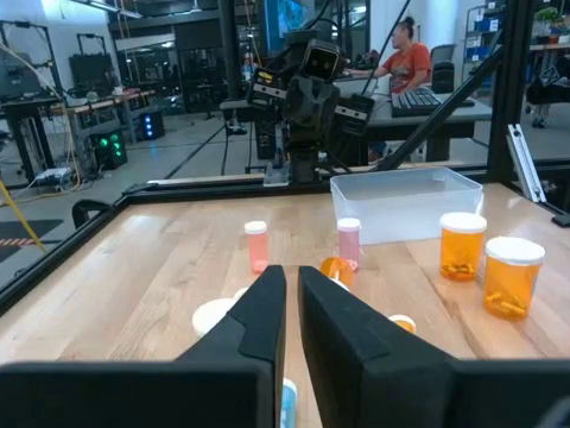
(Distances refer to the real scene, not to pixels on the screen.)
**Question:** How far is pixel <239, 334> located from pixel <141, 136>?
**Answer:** approx. 574.8cm

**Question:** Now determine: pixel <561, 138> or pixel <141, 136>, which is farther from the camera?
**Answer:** pixel <141, 136>

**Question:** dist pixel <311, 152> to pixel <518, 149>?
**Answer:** approx. 35.3cm

